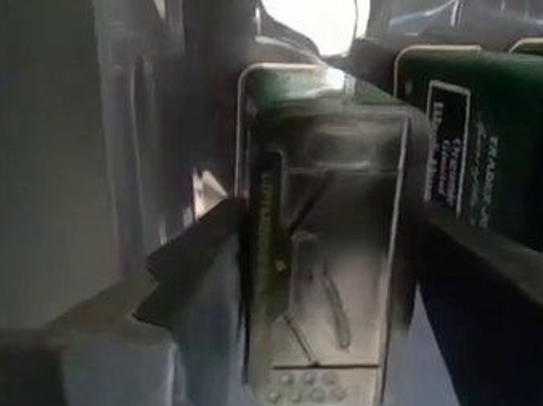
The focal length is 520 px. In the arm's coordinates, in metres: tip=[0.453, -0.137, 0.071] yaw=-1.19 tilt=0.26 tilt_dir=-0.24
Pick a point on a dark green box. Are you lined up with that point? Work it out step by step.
Dark green box: at (325, 201)
Spot straight below the gripper: (332, 222)
Offset right in the image ≈ -0.006 m
Offset up in the image ≈ 0.009 m
Image right, in the arm's axes = (cos(yaw), sin(yaw)) = (cos(-1.19), sin(-1.19)) = (0.372, -0.928)
Image up, in the arm's axes = (-sin(yaw), cos(yaw)) = (0.928, 0.372)
Move = offset right · image right + offset up · image up = -0.006 · (0.372, -0.928) + 0.009 · (0.928, 0.372) = (0.006, 0.009) m
New position = tip + move = (0.453, -0.137) + (0.006, 0.009) = (0.459, -0.128) m
Distance to move = √(0.006² + 0.009²) = 0.011 m
Lined up (within 0.02 m)? 0.011 < 0.02, so yes
